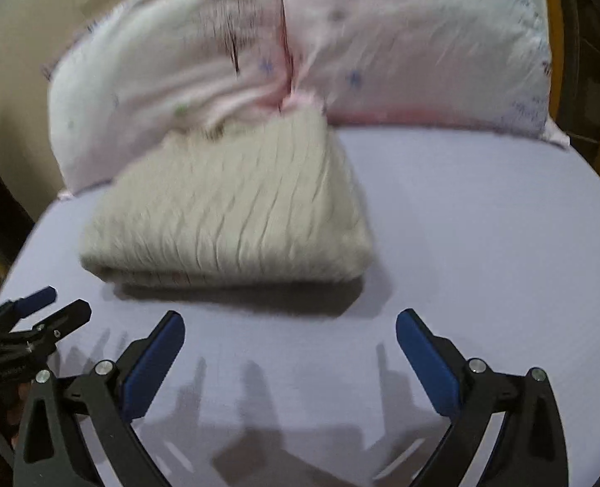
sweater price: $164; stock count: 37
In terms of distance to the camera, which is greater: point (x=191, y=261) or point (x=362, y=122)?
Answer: Point (x=362, y=122)
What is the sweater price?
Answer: The sweater price is $164.
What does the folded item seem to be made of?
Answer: It seems to be made of ribbed knit fabric.
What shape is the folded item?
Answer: Roughly rectangular, with rounded edges
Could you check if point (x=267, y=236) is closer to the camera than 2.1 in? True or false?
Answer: False
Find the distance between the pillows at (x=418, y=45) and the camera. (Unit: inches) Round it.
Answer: Approximately 8 in
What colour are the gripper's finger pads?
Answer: The finger pads are dark blue.
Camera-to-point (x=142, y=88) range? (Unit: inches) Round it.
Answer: Approximately 10 in
